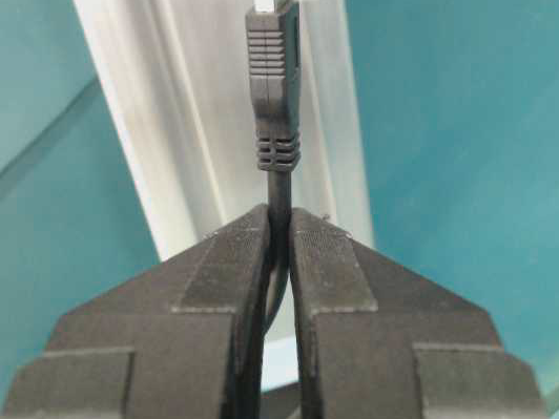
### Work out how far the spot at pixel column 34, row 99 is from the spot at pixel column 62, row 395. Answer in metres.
0.131 m

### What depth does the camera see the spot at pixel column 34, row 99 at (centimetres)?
19.1 cm

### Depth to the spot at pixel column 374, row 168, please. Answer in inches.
8.9 in

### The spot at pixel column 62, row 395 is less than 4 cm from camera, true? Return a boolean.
false

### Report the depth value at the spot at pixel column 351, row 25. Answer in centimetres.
20.2 cm

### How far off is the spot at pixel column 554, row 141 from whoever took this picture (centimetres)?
23.6 cm

